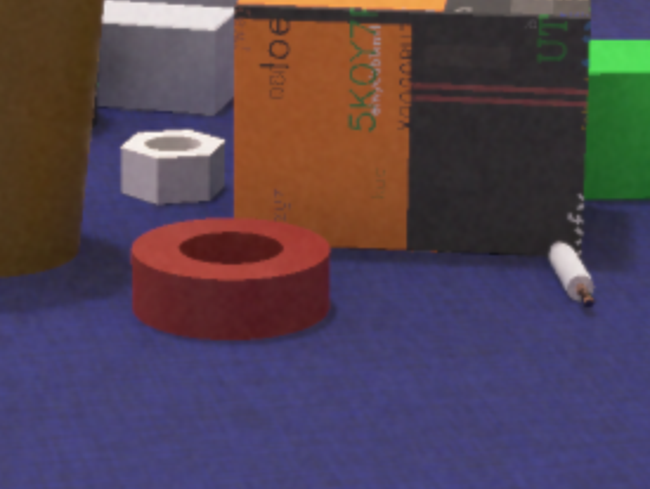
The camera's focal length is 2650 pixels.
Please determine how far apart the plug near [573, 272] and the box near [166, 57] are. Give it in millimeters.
255
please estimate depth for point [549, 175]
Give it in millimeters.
857
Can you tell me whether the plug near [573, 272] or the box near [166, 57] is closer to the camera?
plug
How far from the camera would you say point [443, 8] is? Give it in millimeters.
848
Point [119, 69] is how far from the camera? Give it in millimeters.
1030
